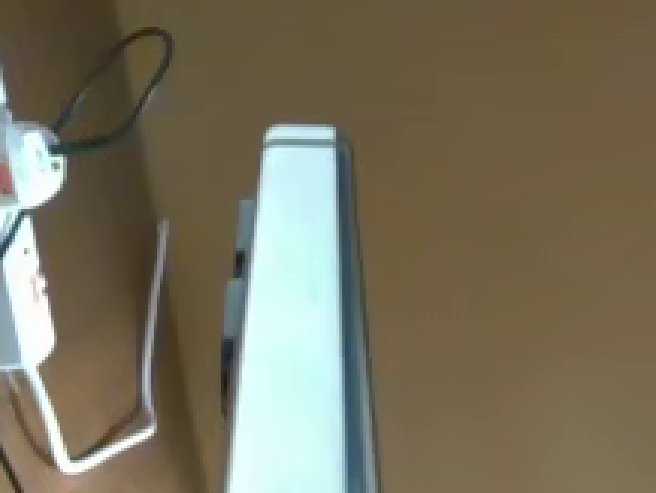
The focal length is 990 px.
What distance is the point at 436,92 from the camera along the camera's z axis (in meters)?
0.95

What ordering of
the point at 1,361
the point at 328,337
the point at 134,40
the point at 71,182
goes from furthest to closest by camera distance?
the point at 134,40 → the point at 71,182 → the point at 1,361 → the point at 328,337

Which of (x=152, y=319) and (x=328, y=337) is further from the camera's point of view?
(x=152, y=319)

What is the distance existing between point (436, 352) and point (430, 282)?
7.1 centimetres

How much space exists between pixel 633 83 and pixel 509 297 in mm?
229

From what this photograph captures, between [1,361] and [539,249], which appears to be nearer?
[1,361]

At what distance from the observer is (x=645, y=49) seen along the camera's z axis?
91.1 centimetres

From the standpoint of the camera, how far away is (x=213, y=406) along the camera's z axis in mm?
1048

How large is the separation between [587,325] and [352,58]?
342 millimetres

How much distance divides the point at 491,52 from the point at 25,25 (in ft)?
1.38

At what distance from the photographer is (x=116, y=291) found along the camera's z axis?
2.833 ft

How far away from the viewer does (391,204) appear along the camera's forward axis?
0.97 meters

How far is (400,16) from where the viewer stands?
942 mm

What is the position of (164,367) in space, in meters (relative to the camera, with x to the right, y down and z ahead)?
(-0.164, 0.122, 0.975)

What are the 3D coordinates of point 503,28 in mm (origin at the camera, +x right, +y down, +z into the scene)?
(161, -199, 929)

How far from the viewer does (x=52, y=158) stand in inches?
24.10

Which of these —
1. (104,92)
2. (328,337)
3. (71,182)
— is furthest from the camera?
(104,92)

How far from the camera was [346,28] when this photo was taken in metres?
0.95

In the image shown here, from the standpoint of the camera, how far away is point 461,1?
0.93 meters

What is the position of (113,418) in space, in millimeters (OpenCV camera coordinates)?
(-181, 145, 813)

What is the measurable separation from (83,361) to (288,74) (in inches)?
14.22

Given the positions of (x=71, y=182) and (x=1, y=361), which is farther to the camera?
(x=71, y=182)

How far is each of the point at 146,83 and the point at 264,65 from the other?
0.400ft
